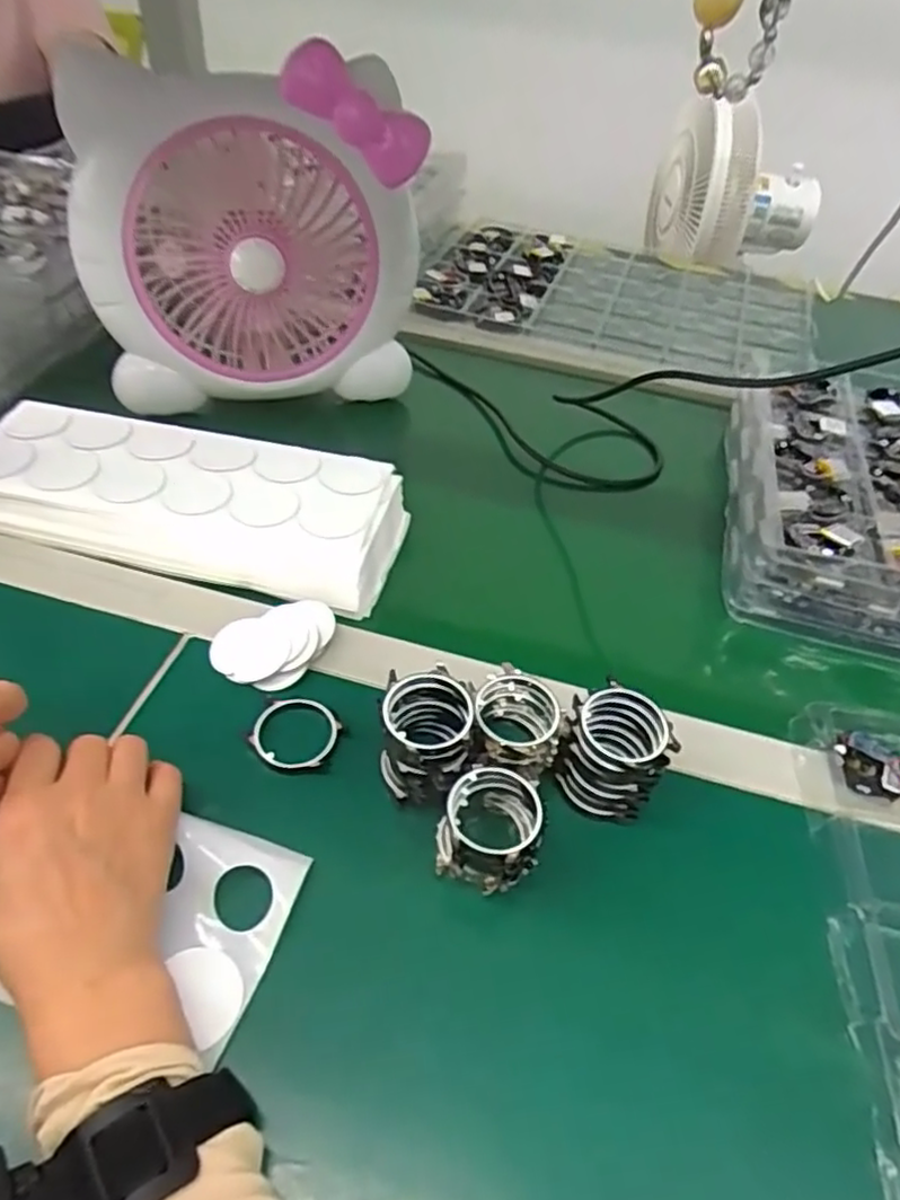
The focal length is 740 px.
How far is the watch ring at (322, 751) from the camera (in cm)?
41.3
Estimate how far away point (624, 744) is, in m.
0.369
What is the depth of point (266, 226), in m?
0.538
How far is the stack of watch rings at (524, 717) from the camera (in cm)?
40.0
